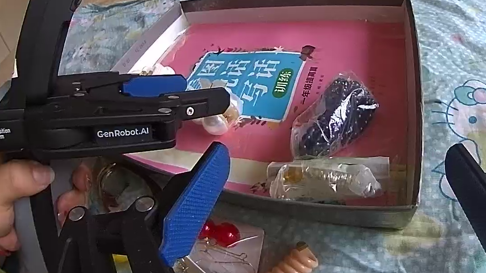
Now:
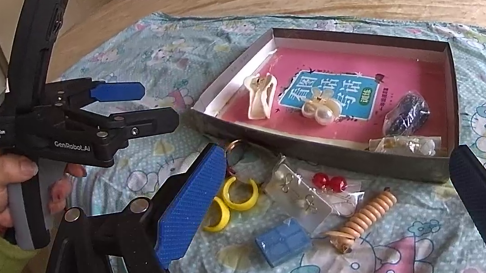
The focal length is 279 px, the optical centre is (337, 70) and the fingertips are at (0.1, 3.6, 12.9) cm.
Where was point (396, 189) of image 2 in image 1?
[319, 242]
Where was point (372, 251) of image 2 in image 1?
out of view
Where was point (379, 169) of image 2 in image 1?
[287, 213]
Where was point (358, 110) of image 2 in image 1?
[269, 106]
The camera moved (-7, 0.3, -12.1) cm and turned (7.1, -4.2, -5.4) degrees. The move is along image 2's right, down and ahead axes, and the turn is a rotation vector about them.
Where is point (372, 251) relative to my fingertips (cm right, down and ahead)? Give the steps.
Match in image 1: out of view, so can't triangulate
Depth by eye ≈ 20.5 cm
Right of the camera ≈ 3.1 cm
Down from the camera ≈ 15.8 cm
From the fingertips = (right, down, depth) − fingertips = (3.1, 15.8, 20.5) − (0.1, 3.6, 12.9) = (3.0, 12.2, 7.6) cm
Between the fingers? no
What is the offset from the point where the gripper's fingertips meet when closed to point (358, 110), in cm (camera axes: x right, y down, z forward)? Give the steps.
Match in image 1: (269, 106)
Lens distortion: small
Without the rotation = (269, 106) rotated by (-7.1, 4.2, 5.4) degrees = (284, 135)
Disparity in x = 284 − 358 = -74 px
Pixels from centre = 284 − 337 = -53 px
Depth = (focal length × move right − pixels from centre × move ahead) / disparity = (279 × (-7) − (-53) × (-12.1)) / (-74) = (-1953 − 641.3) / (-74) = -2594.3 / (-74) = 35.1 cm
Right of the camera = (x − centre x) × depth / focal length = (358 − 337) × 35.1 / 279 = 2.6 cm
Down from the camera = (y − centre y) × depth / focal length = (110 − 70) × 35.1 / 279 = 5.0 cm
From the fingertips = (right, down, depth) − fingertips = (2.6, 5.0, 35.1) − (0.1, 3.6, 12.9) = (2.5, 1.4, 22.2) cm
Between the fingers? no
